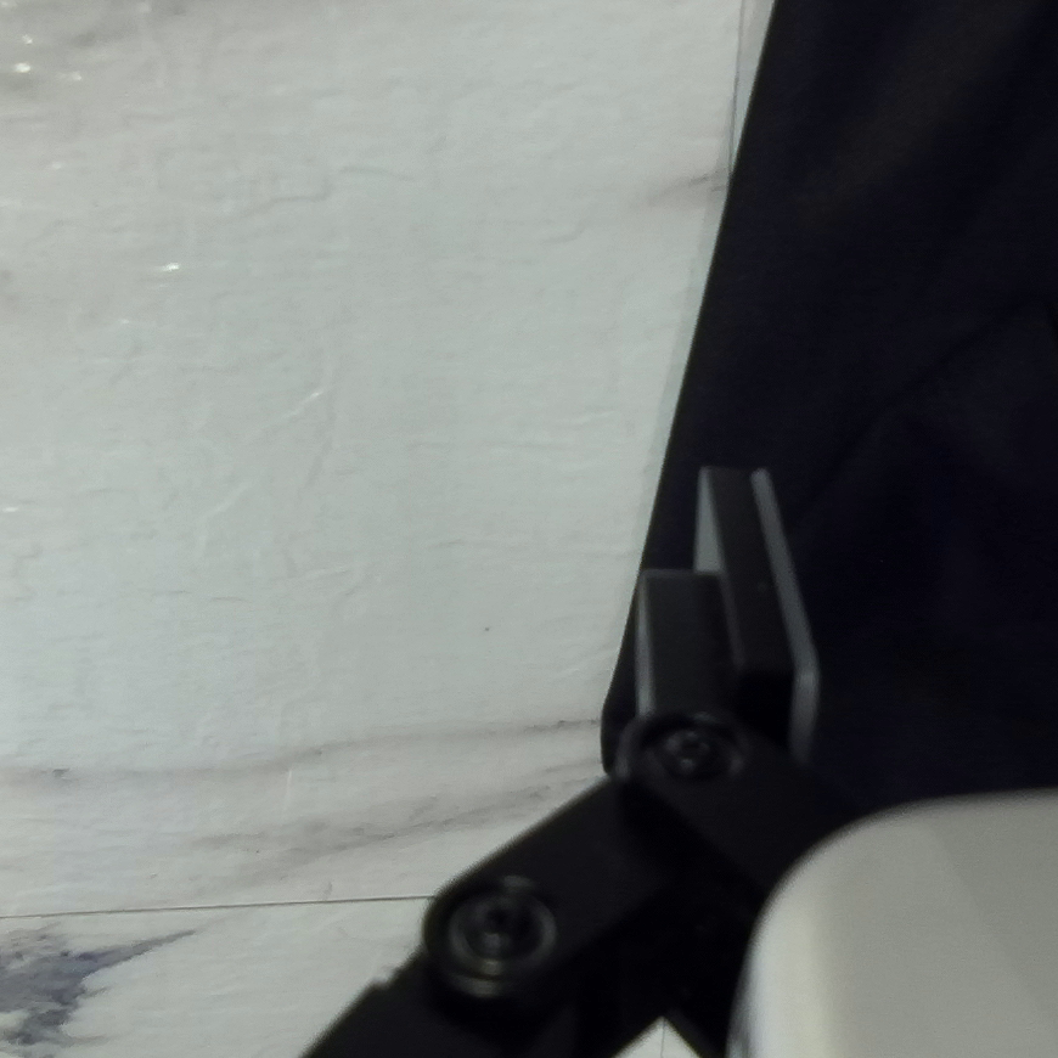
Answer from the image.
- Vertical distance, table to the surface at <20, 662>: 0 inches
